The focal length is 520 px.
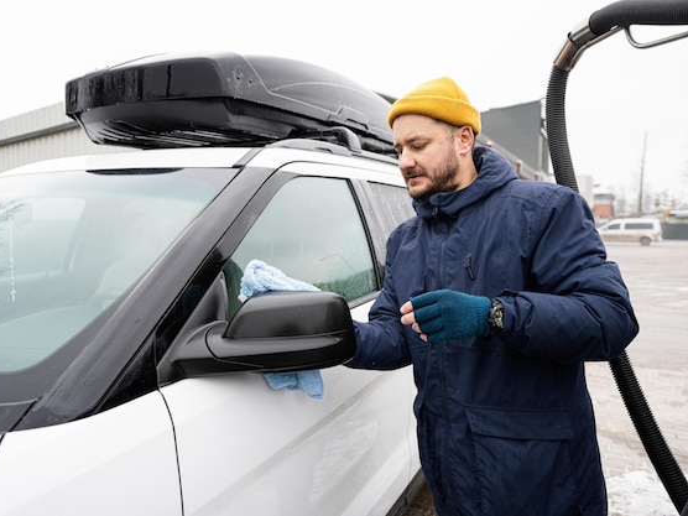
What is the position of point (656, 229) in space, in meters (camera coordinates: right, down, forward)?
(19.01, -1.73, 32.06)

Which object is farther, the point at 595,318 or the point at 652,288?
the point at 652,288

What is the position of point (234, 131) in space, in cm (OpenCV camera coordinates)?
(-47, -54, 222)

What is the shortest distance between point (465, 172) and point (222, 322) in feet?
3.03

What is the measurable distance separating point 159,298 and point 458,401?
0.87m

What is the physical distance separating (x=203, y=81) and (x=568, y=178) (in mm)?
1655

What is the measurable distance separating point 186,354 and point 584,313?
100 cm

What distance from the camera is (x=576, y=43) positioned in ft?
7.17

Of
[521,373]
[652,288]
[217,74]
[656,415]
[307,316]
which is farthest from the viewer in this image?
[652,288]

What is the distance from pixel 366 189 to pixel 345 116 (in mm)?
600

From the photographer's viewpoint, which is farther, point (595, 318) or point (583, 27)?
point (583, 27)

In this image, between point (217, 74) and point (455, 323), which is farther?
point (217, 74)

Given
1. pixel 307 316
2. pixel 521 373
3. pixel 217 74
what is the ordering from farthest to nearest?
pixel 217 74 → pixel 521 373 → pixel 307 316

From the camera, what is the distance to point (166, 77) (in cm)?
201

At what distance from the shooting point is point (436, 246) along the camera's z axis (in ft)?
5.31

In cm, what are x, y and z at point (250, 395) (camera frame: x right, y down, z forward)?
(-24, 35, 132)

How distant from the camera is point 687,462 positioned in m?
3.44

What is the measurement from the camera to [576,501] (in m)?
1.47

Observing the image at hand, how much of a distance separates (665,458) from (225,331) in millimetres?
2151

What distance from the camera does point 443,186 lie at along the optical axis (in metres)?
1.67

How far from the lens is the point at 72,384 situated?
3.40 ft

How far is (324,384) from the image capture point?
1.60 meters

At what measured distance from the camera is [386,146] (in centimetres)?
328
